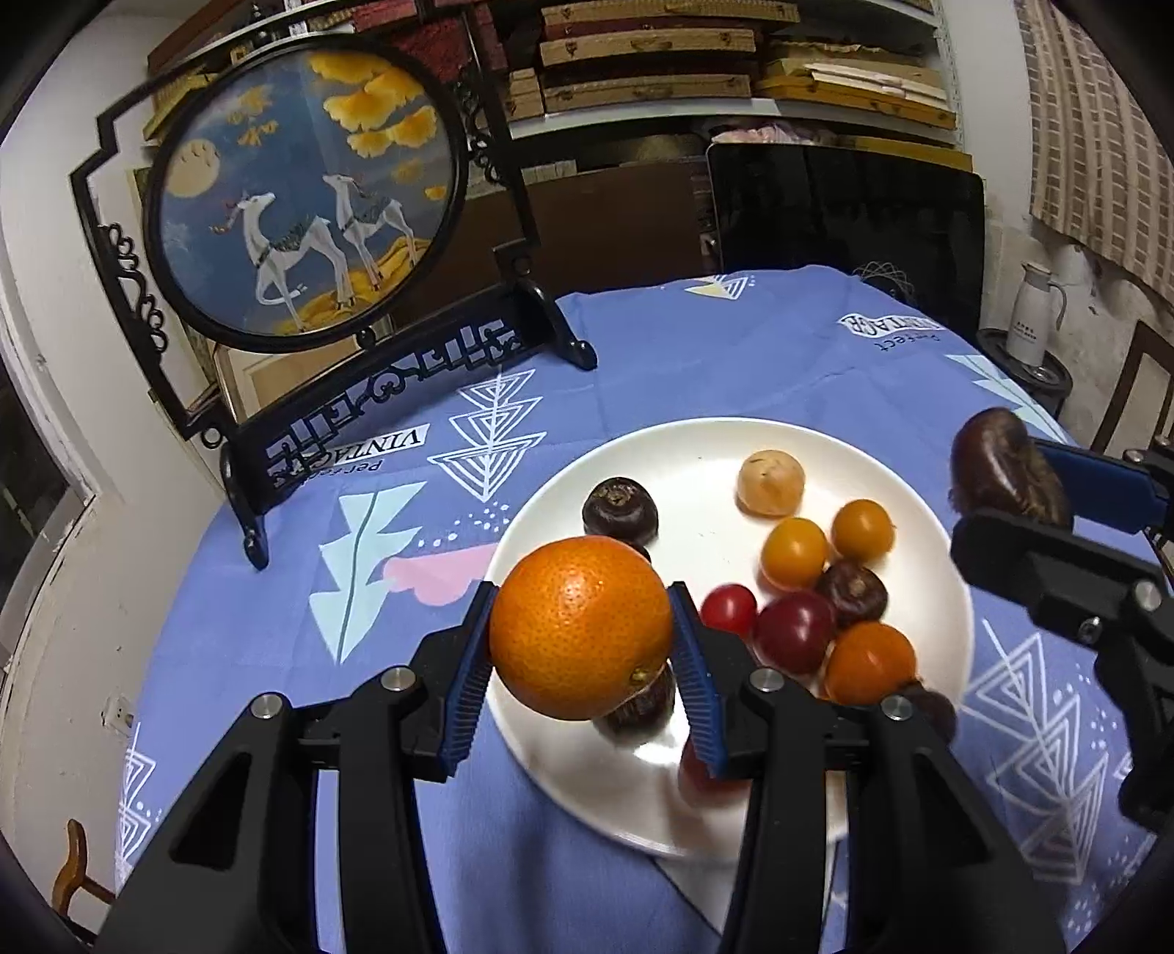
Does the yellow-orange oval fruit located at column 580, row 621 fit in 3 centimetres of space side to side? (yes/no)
no
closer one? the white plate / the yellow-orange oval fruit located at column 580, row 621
The nearer to the camera, of the white plate and the yellow-orange oval fruit located at column 580, row 621, is the yellow-orange oval fruit.
